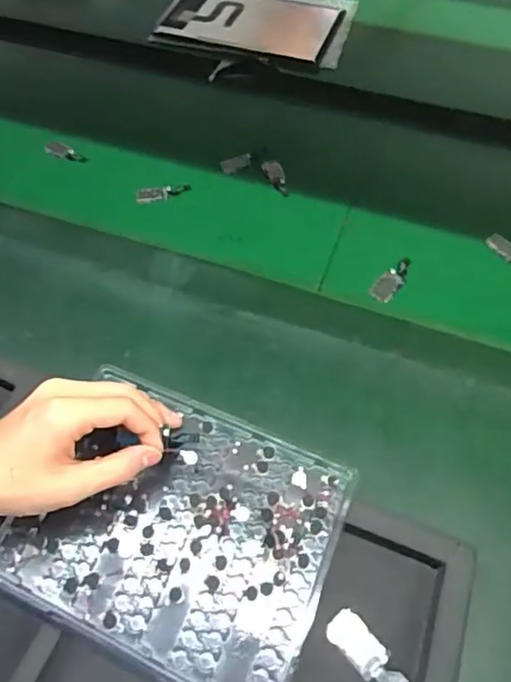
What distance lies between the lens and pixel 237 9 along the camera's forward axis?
2.806 ft

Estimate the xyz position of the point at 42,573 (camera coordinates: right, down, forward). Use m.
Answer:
(-0.143, 0.154, 0.412)

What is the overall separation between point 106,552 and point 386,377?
266 mm

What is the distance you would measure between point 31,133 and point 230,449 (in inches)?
19.50

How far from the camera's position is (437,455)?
1.603 ft

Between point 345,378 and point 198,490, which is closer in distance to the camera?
point 198,490

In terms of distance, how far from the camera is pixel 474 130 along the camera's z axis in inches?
28.42

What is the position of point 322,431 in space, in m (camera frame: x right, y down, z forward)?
(0.055, 0.073, 0.499)

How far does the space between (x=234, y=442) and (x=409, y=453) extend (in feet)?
0.474

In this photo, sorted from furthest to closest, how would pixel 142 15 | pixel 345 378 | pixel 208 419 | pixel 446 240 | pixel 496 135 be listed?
1. pixel 142 15
2. pixel 496 135
3. pixel 446 240
4. pixel 345 378
5. pixel 208 419

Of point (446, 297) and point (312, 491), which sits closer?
point (312, 491)

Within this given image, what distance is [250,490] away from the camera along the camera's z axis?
1.437 feet

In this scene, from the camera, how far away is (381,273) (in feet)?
1.928

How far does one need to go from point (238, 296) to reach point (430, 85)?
0.424 m

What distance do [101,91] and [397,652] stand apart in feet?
2.427

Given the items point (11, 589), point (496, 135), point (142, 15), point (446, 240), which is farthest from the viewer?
point (142, 15)

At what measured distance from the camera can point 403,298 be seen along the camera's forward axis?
0.574m

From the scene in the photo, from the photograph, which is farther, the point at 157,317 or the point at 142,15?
the point at 142,15

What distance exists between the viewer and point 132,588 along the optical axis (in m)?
0.408

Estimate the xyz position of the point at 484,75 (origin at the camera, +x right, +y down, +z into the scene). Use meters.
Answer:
(0.299, -0.346, 0.742)

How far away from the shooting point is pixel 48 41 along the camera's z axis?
836 mm

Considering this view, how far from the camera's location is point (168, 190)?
2.128 ft

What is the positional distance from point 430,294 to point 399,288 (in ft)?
0.098
